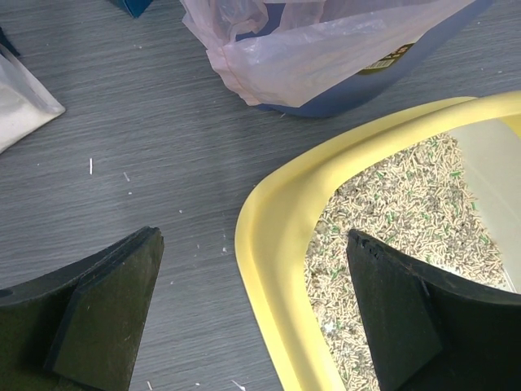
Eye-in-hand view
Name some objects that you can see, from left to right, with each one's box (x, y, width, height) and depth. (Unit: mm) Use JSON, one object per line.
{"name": "white plastic bag", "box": [0, 46, 65, 107], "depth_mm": 309}
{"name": "white plastic bag", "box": [181, 0, 293, 108], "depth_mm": 124}
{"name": "yellow litter box", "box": [235, 92, 286, 299], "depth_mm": 203}
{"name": "dark blue object", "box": [237, 0, 256, 117], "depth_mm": 242}

